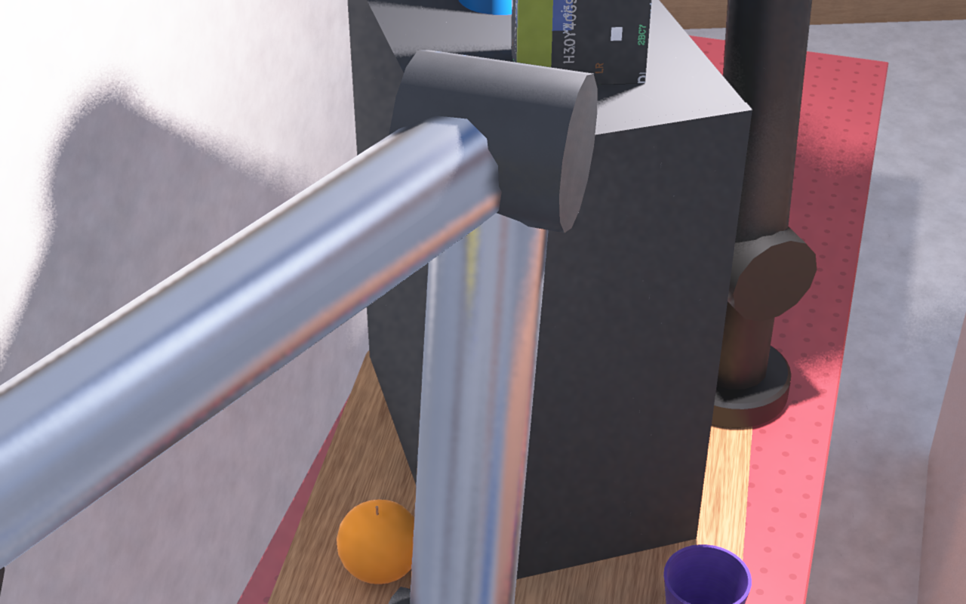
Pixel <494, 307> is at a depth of 1.02 m.
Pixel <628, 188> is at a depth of 1.17 m.
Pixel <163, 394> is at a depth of 0.82 m.
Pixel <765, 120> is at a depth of 1.37 m.
